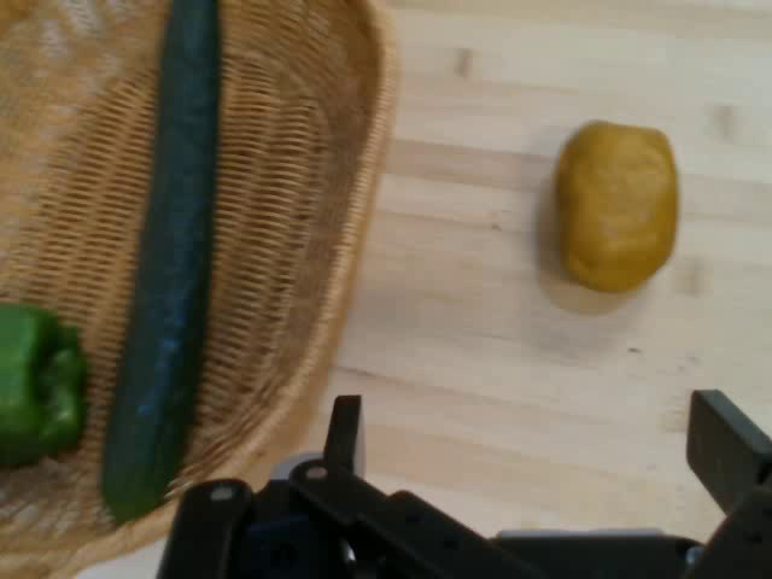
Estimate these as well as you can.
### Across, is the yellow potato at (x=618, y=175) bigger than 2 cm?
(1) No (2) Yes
2

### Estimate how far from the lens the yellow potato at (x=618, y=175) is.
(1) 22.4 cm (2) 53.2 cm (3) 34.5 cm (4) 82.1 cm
3

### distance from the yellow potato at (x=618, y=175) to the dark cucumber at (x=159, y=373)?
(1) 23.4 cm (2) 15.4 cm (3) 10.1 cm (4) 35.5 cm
1

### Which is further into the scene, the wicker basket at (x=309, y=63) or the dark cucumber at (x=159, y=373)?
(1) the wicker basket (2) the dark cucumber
1

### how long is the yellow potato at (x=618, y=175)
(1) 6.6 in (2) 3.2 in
2

